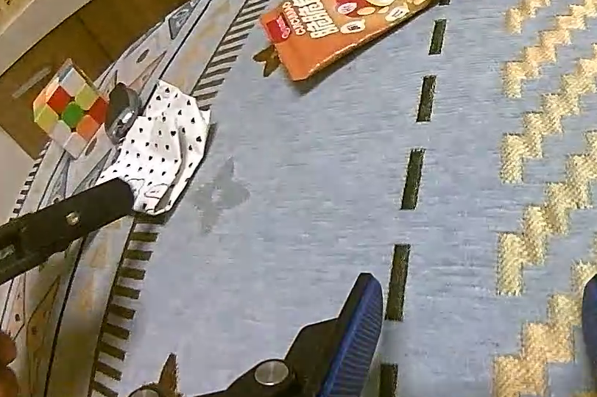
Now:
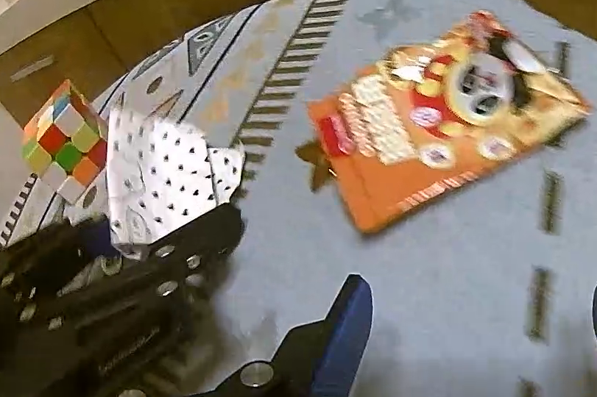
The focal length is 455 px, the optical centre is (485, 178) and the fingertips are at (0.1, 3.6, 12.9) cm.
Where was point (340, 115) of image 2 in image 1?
[281, 16]
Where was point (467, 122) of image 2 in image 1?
[378, 5]
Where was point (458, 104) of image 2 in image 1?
out of view
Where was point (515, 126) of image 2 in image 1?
out of view
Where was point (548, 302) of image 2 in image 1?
[433, 95]
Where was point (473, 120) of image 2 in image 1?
[382, 4]
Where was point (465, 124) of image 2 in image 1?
[376, 7]
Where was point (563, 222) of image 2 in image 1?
[446, 46]
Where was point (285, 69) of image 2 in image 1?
[247, 12]
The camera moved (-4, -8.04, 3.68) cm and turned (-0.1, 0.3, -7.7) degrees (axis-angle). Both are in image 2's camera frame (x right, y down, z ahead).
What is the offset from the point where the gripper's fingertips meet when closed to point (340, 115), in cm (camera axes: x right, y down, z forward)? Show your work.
In image 1: (281, 16)
Lens distortion: too large to triangulate
Depth by eye ≈ 19.4 cm
Right of the camera ≈ -6.5 cm
Down from the camera ≈ -2.8 cm
From the fingertips = (right, down, depth) - fingertips = (-6.5, -2.8, 19.4) - (0.1, 3.6, 12.9) = (-6.6, -6.4, 6.5) cm
If I closed now, would that point be between the fingertips? no
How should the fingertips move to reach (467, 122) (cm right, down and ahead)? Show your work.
In image 1: (378, 5)
Lens distortion: too large to triangulate
Depth by eye ≈ 19.2 cm
Right of the camera = (x - centre x) × depth / focal length = (467 - 485) × 19.2 / 455 = -0.8 cm
Down from the camera = (y - centre y) × depth / focal length = (122 - 178) × 19.2 / 455 = -2.4 cm
From the fingertips = (right, down, depth) - fingertips = (-0.8, -2.4, 19.2) - (0.1, 3.6, 12.9) = (-0.9, -6.0, 6.3) cm
If I closed now, would that point be between the fingertips? no
